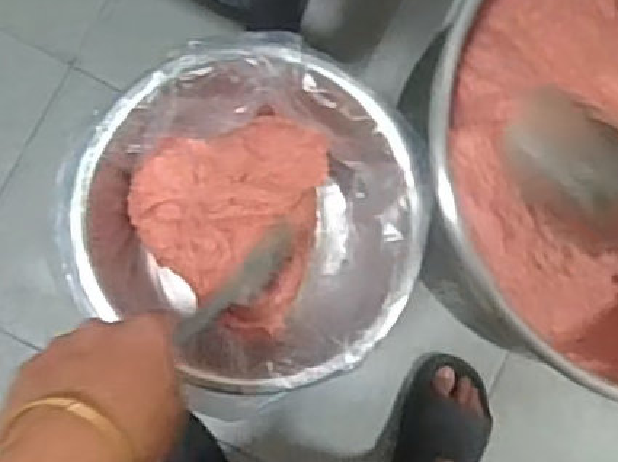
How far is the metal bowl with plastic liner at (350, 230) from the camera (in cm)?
76.0
